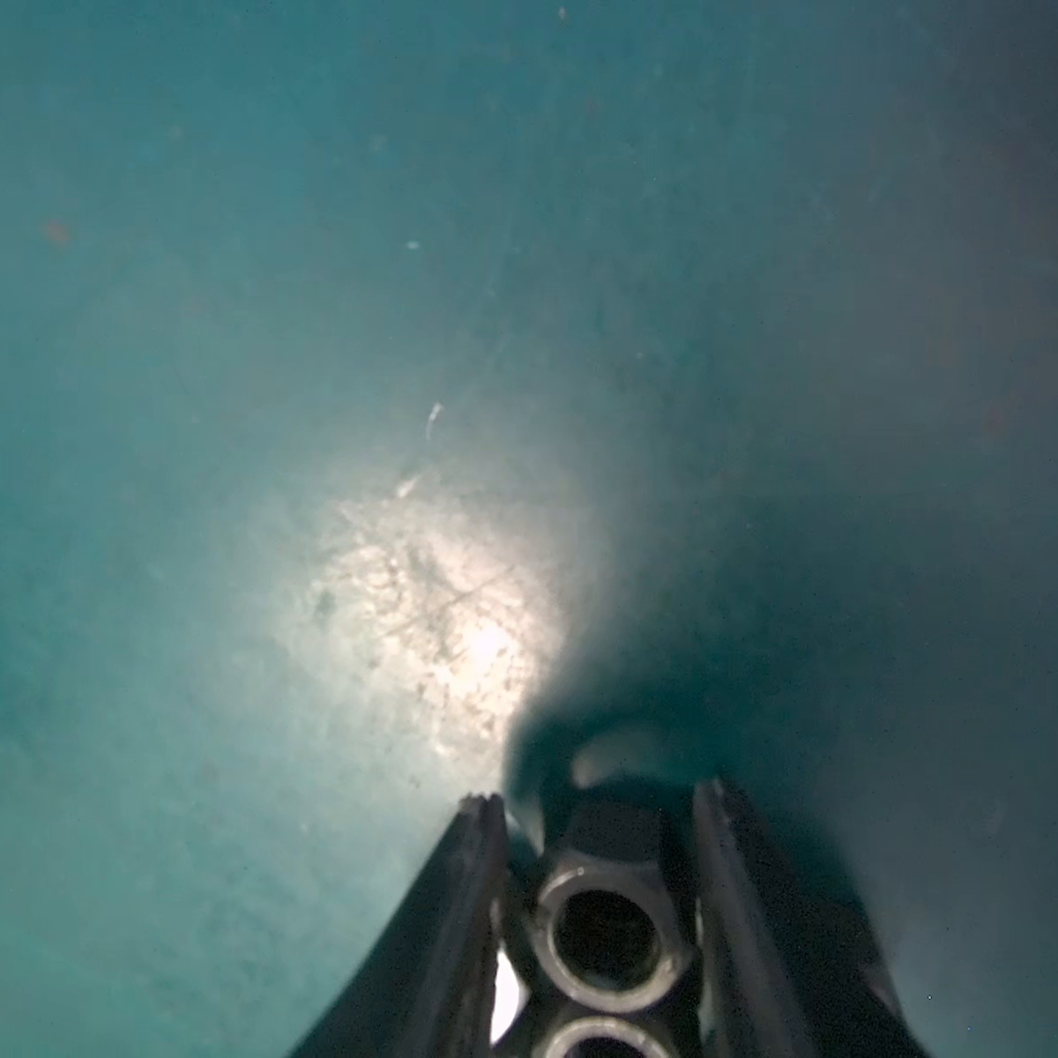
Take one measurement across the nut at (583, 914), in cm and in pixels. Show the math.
True size ≈ 2.1 cm
Edges: (531, 929), (670, 890)
Size in the image = √((670 − 531)² + (929 − 890)²) = 144 px
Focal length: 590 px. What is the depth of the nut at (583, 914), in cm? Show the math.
Distance = focal length × true size ÷ size in the image = 590 × 2.1 ÷ 144 = 8.6 cm
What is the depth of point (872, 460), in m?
0.083
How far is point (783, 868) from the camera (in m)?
0.076
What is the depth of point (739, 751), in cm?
9.2
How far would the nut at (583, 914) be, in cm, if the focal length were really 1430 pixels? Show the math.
Distance = focal length × true size ÷ size in the image = 1430 × 2.1 ÷ 144 = 20.9 cm
